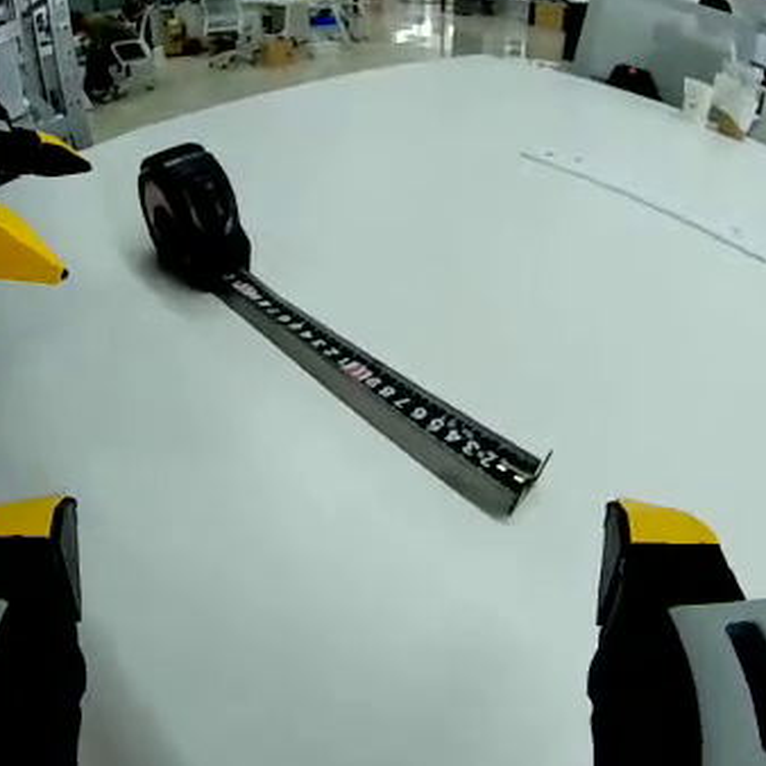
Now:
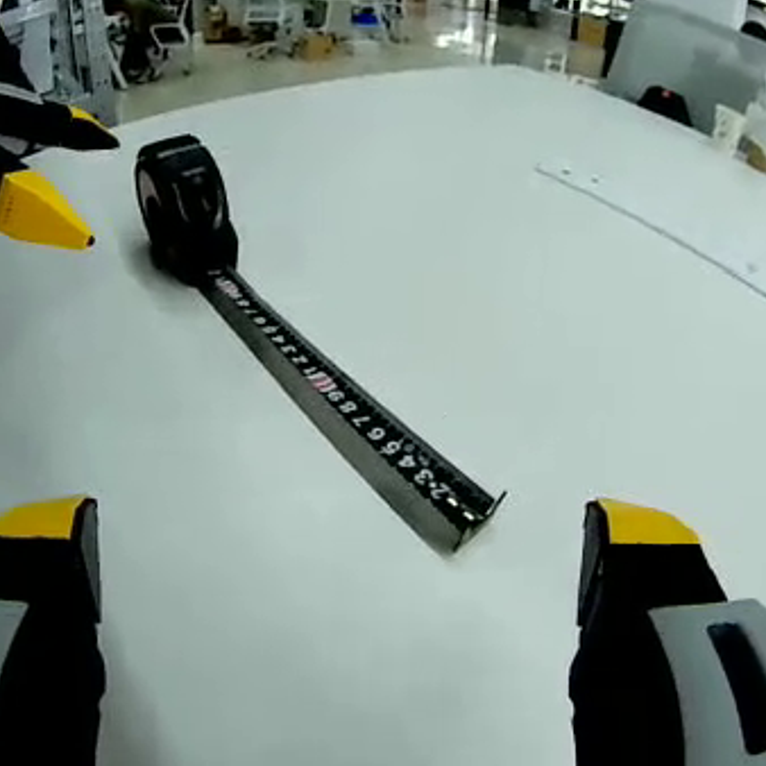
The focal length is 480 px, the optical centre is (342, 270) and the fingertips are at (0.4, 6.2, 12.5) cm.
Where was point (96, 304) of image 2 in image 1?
[112, 316]
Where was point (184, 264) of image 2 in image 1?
[198, 270]
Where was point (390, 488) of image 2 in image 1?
[439, 462]
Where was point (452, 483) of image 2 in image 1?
[498, 451]
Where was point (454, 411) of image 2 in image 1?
[484, 385]
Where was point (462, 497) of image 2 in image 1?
[510, 462]
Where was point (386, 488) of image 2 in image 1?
[434, 463]
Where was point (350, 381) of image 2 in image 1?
[384, 367]
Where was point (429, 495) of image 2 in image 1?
[479, 463]
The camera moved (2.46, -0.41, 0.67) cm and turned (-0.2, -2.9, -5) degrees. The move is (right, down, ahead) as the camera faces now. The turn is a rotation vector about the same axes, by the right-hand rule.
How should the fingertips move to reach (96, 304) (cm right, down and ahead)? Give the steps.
In image 1: (112, 316)
Lens distortion: too large to triangulate
Depth by eye ≈ 28.2 cm
Right of the camera ≈ -15.9 cm
Down from the camera ≈ 2.2 cm
Offset = (right, down, depth) − fingertips = (-15.9, 2.2, 28.2) − (0.4, 6.2, 12.5) = (-16.3, -4.0, 15.7) cm
Between the fingers? no
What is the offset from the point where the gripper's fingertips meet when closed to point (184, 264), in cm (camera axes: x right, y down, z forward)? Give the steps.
In image 1: (198, 270)
Lens distortion: small
With the camera's turn undone = (198, 270) rotated by (0.2, 2.9, 5) degrees = (225, 257)
Parallax in x = 225 − 184 = 41 px
Pixels from centre = 225 − 342 = -117 px
Depth = (focal length × move right − pixels from centre × move ahead) ÷ parallax = (480 × 2.46 − (-117) × 0.67) ÷ 41 = (1180.8 − (-78.39)) ÷ 41 = 1259.19 ÷ 41 = 30.7 cm
Right of the camera ≈ -10.5 cm
Down from the camera ≈ -0.4 cm
Offset = (right, down, depth) − fingertips = (-10.5, -0.4, 30.7) − (0.4, 6.2, 12.5) = (-10.9, -6.6, 18.2) cm
Between the fingers? no
